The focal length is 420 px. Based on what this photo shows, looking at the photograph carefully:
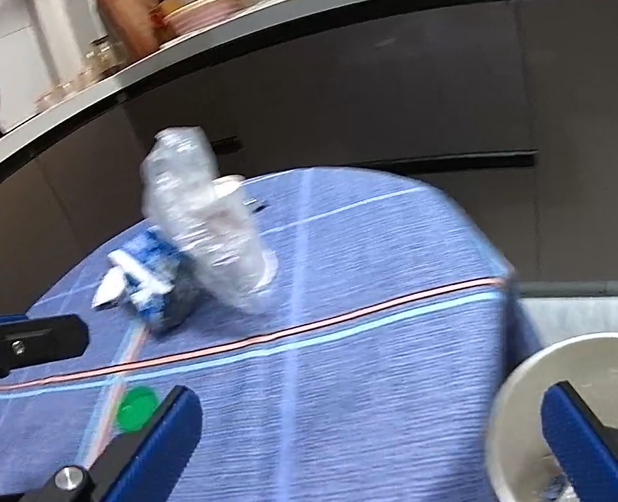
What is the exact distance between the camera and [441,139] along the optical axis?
32.19 inches

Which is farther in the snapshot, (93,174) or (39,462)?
(93,174)

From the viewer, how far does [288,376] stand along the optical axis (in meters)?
0.257

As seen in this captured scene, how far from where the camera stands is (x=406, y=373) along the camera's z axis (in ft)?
0.735

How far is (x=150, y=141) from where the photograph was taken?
3.798 ft

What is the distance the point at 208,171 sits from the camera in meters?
0.300

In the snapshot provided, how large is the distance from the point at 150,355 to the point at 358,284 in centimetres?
17.9

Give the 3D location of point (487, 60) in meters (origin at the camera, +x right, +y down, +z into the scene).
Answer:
(0.318, -0.362, 0.679)

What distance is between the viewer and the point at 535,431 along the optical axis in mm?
337

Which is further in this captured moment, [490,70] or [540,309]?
[540,309]

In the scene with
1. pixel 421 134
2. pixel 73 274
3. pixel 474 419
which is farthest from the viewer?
pixel 421 134

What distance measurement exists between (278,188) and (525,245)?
2.142ft

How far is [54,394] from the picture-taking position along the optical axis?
1.049 ft

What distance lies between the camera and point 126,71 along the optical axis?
3.378ft

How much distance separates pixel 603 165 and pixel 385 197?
23.62 inches

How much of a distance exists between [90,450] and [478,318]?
0.930ft

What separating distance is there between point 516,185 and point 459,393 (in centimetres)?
73.4

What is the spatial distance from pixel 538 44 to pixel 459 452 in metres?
0.727

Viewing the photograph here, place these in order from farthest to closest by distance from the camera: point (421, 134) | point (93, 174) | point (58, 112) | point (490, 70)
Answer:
point (93, 174), point (58, 112), point (421, 134), point (490, 70)

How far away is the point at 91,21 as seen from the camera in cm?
127.9

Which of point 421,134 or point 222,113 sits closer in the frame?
point 421,134

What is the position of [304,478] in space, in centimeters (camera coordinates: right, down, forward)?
(-0.6, 11.3, 19.0)

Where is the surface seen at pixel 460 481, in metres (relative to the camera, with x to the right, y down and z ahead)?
(0.069, 0.111, 0.170)
